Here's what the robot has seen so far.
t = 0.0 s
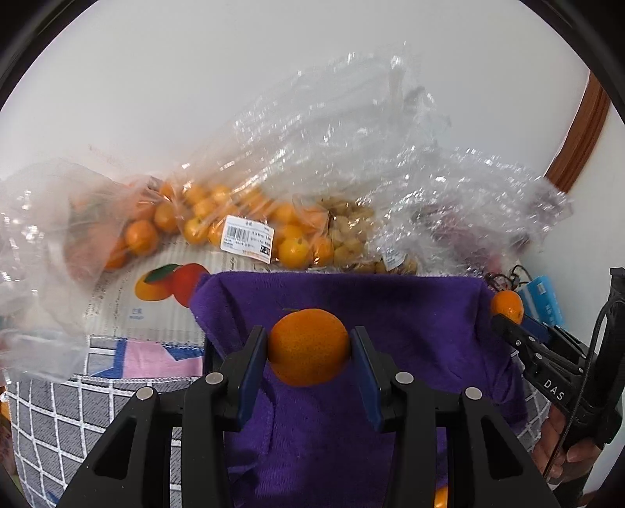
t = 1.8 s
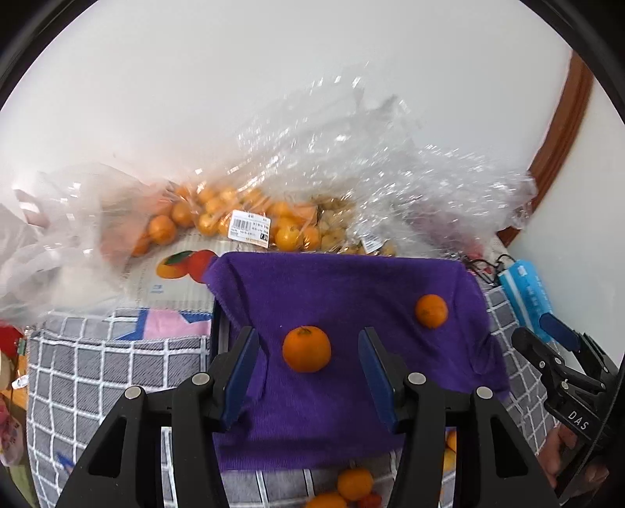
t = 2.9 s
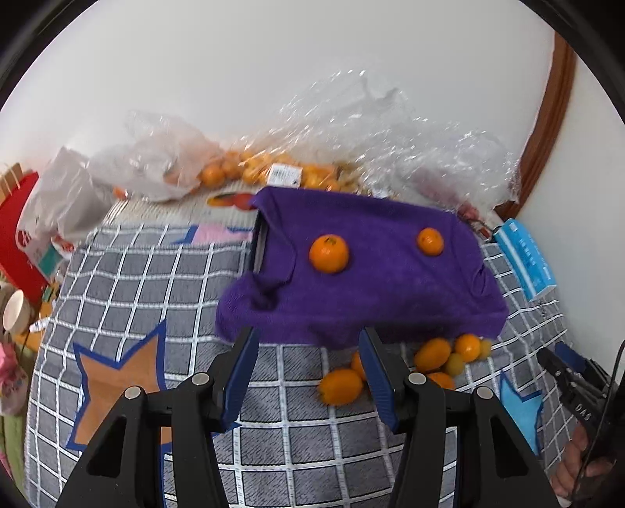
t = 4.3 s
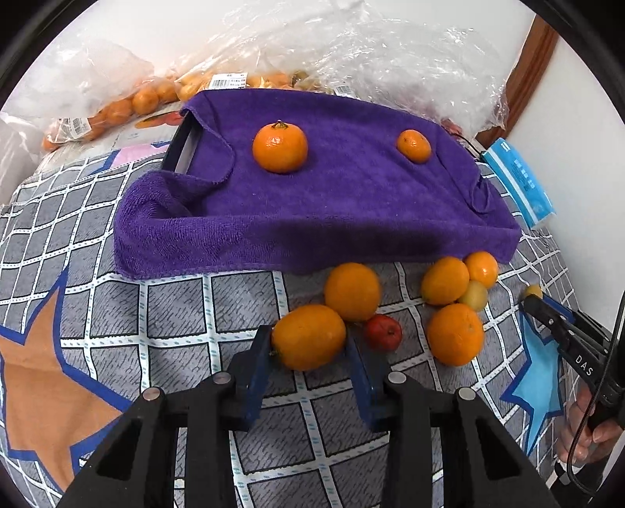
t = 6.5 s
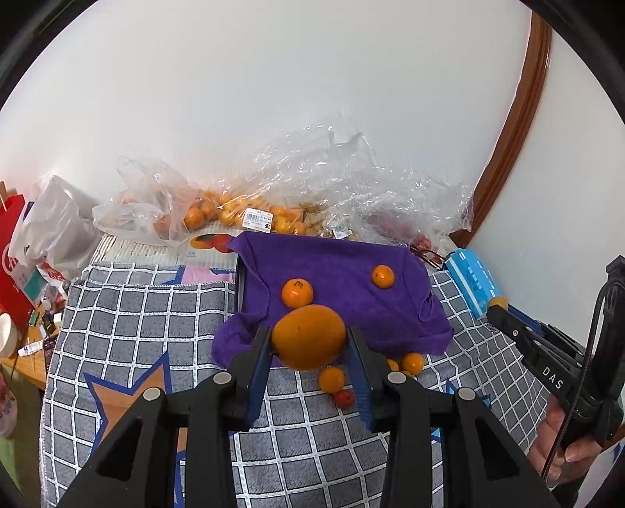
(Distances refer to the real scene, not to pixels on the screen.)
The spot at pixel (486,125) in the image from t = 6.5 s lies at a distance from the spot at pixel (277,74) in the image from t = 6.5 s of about 55.9 centimetres.
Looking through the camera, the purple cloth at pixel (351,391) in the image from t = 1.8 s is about 21.1 centimetres away.
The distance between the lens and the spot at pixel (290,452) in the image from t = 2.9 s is 15.3 centimetres.
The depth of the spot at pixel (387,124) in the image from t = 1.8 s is 26.8 centimetres.
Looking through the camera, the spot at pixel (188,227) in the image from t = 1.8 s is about 30.3 centimetres away.
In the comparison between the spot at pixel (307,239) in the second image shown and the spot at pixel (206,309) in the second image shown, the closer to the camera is the spot at pixel (206,309) in the second image shown.
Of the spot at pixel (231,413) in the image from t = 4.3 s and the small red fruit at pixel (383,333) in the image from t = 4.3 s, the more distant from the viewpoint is the small red fruit at pixel (383,333) in the image from t = 4.3 s.
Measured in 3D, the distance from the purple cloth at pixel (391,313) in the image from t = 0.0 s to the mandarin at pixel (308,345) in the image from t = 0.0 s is 15.9 centimetres.
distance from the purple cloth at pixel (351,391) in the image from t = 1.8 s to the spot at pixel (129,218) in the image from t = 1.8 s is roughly 29.0 centimetres
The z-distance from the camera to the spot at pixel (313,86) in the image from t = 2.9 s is 27.7 centimetres.
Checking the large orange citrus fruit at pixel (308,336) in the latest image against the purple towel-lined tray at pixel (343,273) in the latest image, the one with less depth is the large orange citrus fruit.
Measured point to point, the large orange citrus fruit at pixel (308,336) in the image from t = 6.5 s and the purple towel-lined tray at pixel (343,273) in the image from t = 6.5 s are 31.5 centimetres apart.
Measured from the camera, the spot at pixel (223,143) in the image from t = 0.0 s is 18.2 centimetres away.
